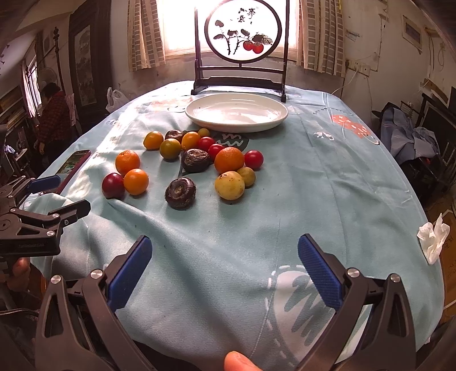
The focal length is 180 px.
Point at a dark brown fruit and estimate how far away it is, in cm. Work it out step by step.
Pixel: (181, 191)
Opposite edges: (169, 204), (192, 181)
Size in pixels = sqrt((192 - 169)^2 + (204 - 181)^2) = 33 px
Real size ≈ 4.3 cm
Depth = focal length * real size / size in pixels = 180 * 4.3 / 33 = 23.5 cm
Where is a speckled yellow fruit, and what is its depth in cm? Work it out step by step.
Pixel: (230, 186)
Opposite edges: (217, 192), (243, 179)
Size in pixels = sqrt((243 - 217)^2 + (192 - 179)^2) = 29 px
Real size ≈ 3.6 cm
Depth = focal length * real size / size in pixels = 180 * 3.6 / 29 = 22.3 cm
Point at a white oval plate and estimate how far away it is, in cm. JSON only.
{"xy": [228, 112], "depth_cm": 44.6}
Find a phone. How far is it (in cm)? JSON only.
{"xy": [76, 156], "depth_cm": 32.9}
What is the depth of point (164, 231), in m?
0.16
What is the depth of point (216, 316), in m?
0.12
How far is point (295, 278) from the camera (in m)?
0.14
